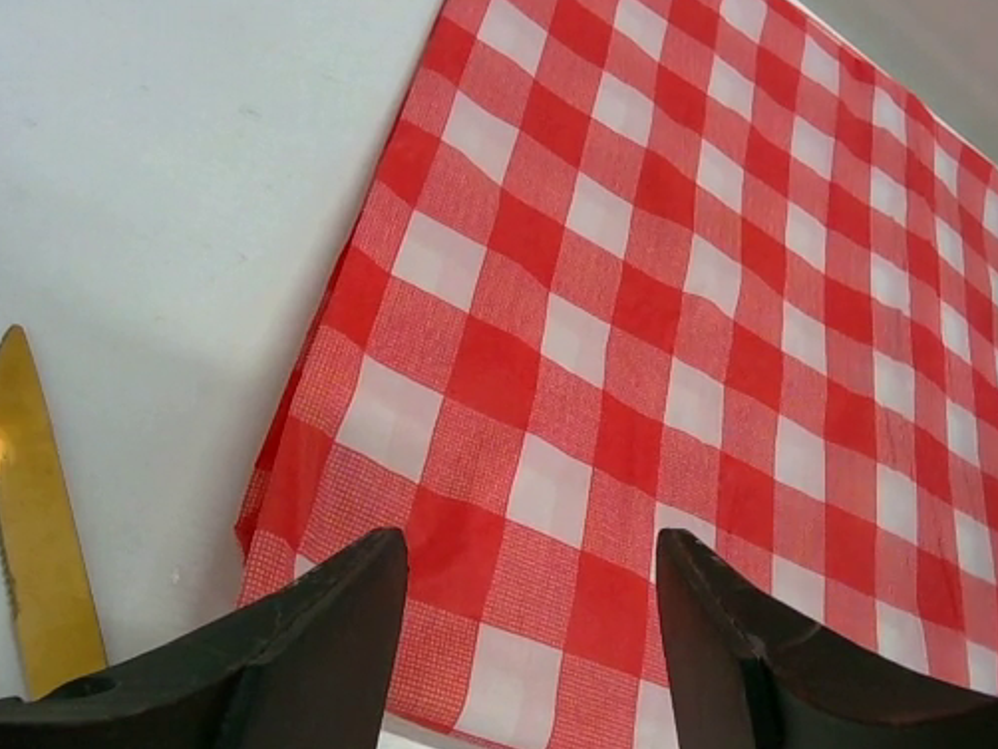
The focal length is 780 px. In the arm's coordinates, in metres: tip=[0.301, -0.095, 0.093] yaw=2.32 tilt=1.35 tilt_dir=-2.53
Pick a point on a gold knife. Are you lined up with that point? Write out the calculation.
Gold knife: at (30, 521)
Going straight down, the gripper lands at: (393, 632)
Gap right in the picture ~ -0.090 m
Gap up in the picture ~ 0.016 m
Picture right, in the arm's axes = (cos(yaw), sin(yaw)) = (cos(2.32), sin(2.32)) = (-0.681, 0.732)
Picture up, in the arm's axes = (-sin(yaw), cos(yaw)) = (-0.732, -0.681)
Move = gap right * picture right + gap up * picture up = -0.090 * (-0.681, 0.732) + 0.016 * (-0.732, -0.681) = (0.050, -0.077) m
Target = tip + move = (0.301, -0.095) + (0.050, -0.077) = (0.351, -0.172) m
Length of the move = sqrt(0.050**2 + (-0.077)**2) = 0.092 m
Lined up (within 0.02 m)? 0.092 >= 0.02, so no
